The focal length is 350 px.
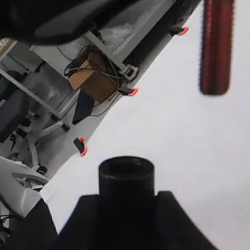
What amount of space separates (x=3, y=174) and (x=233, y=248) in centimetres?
94.4

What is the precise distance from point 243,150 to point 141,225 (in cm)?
31.9

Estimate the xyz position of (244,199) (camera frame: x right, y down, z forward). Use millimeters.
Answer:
(120, 75, 362)

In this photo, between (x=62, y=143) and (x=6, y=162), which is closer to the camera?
(x=6, y=162)

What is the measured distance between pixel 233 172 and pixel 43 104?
3222 millimetres

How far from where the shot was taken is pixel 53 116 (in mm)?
3503

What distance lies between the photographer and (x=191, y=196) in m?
0.412

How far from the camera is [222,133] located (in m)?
0.435

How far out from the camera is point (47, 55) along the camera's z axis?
3303 mm

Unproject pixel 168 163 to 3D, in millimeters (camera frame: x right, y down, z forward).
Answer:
(58, 51, 472)

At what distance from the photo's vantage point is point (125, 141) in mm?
576

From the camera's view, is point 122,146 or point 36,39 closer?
point 36,39

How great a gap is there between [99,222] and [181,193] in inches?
13.15

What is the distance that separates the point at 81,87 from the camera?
279.0cm

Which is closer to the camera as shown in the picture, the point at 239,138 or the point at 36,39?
the point at 36,39

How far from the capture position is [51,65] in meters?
3.313

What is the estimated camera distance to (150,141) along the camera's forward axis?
530mm

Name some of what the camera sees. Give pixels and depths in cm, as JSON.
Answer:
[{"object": "black sleeve", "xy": [126, 184], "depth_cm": 10.3}]
